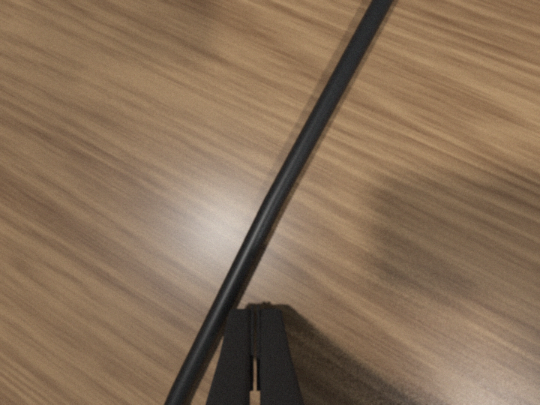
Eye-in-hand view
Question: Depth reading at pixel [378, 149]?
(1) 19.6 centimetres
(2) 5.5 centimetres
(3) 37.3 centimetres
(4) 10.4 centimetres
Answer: 4

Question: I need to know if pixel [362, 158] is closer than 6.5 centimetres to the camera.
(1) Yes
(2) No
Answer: 2

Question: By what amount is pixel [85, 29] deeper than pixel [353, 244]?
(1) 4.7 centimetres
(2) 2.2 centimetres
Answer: 2

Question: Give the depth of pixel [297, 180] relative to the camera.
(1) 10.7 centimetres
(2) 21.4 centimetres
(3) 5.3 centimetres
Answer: 1

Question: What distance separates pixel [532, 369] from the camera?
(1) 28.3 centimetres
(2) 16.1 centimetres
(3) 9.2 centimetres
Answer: 3

